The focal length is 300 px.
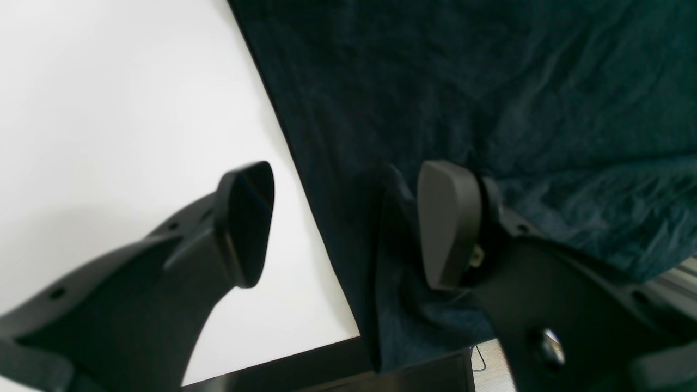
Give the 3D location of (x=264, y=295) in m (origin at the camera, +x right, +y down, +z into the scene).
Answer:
(-0.065, 0.070, 0.214)

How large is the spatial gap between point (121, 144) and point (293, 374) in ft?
0.671

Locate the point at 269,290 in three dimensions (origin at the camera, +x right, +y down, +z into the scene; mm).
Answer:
(-61, 66, 213)

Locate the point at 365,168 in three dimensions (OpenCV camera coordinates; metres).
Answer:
(0.008, -0.021, 0.201)

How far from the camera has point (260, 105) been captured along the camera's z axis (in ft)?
0.629

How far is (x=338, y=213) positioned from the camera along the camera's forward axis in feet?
0.674

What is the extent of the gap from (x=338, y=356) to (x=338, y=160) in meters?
0.148

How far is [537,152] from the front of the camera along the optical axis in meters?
0.219

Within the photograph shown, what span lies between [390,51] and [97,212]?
222 millimetres

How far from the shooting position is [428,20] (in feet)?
0.598

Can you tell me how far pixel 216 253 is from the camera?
77 mm

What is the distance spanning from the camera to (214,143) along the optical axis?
0.638 ft

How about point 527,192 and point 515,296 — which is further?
point 527,192

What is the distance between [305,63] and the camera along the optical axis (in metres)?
0.186

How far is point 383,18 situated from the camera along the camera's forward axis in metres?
0.179

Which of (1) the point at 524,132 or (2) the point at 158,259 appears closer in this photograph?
(2) the point at 158,259

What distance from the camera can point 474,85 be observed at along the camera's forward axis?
7.83 inches

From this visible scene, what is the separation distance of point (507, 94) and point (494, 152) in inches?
1.57

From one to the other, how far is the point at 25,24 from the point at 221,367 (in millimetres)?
263

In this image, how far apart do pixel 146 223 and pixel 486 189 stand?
215mm
